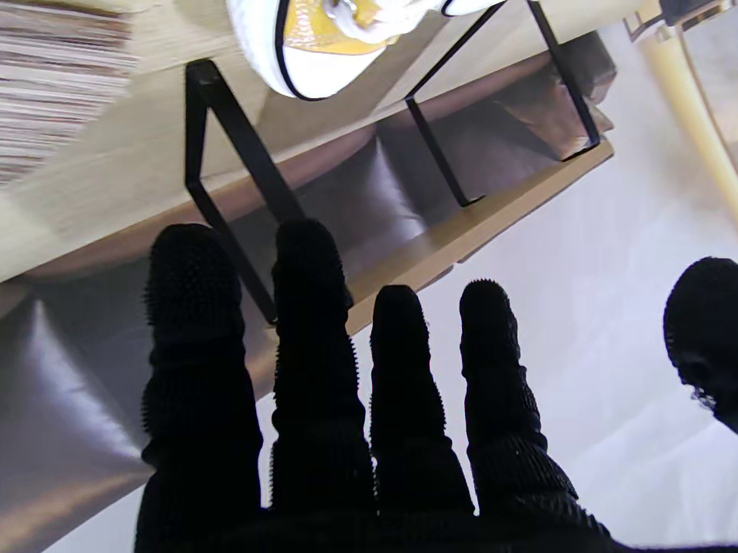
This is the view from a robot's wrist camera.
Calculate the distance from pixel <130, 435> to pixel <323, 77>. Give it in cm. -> It comes to 40.5 cm.
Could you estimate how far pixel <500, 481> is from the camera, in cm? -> I'd estimate 10.4 cm.
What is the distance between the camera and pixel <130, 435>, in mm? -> Roughly 426 mm from the viewpoint.
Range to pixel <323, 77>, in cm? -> 18.7 cm or so.
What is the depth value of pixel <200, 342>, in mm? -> Pixel <200, 342> sits about 86 mm away.
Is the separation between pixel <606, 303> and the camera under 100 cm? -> Yes
